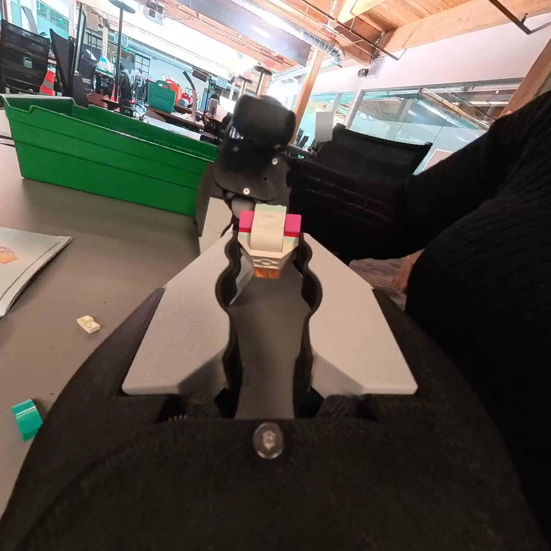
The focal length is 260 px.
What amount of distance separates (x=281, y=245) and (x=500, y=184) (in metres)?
0.284

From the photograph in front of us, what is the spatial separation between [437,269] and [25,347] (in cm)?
32.5

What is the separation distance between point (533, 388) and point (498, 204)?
0.493ft

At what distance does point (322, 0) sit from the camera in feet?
13.776

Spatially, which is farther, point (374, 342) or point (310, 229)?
point (310, 229)

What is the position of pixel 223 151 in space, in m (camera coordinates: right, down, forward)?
(-0.050, -0.122, 0.246)

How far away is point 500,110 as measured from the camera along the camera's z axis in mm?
3414

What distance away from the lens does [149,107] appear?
315.7 centimetres

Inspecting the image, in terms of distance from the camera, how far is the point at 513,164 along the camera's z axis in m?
0.254

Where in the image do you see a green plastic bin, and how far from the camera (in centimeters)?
(102, 153), 35.9 centimeters

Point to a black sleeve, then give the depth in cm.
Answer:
(499, 221), 20.9 cm

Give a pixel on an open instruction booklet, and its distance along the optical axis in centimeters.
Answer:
[4, 264], 21.1 centimeters

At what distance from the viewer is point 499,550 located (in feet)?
0.135

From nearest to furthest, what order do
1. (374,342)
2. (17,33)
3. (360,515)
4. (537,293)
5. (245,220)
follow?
(360,515) → (374,342) → (245,220) → (537,293) → (17,33)

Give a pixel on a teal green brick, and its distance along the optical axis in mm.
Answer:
(27,419), 135 mm

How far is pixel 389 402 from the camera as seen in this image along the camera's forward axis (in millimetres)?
63

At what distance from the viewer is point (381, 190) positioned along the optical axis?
1.167 feet

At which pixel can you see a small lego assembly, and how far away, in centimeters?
(268, 241), 12.6 centimeters

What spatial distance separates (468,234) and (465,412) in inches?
8.56

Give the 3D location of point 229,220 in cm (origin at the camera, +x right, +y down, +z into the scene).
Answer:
(-4.6, -5.6, 25.6)

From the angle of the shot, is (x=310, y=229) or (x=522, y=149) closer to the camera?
(x=522, y=149)

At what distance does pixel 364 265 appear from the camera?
9.526 ft
